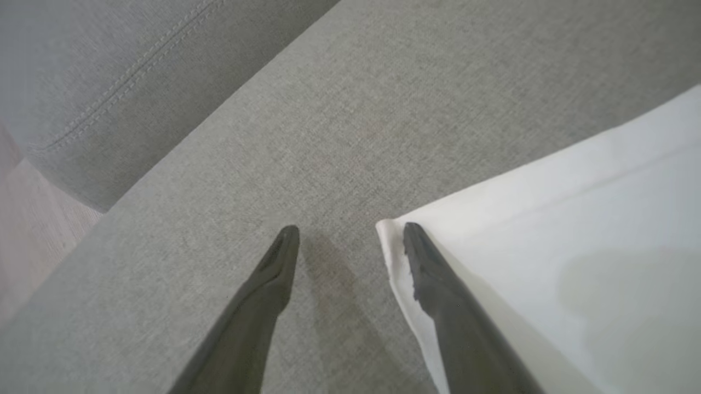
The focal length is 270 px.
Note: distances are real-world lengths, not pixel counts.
d(point <159, 57>, point <458, 164>) ... 0.249m.
point <461, 227> depth estimate ... 0.095m.
range to point <458, 164> ... 0.101m.
depth order point <207, 221> vs point <210, 18> - farther ... Point <210, 18>.
point <159, 57> depth ... 0.211m.
more distant of point <61, 173> / point <544, 219> ... Point <61, 173>.
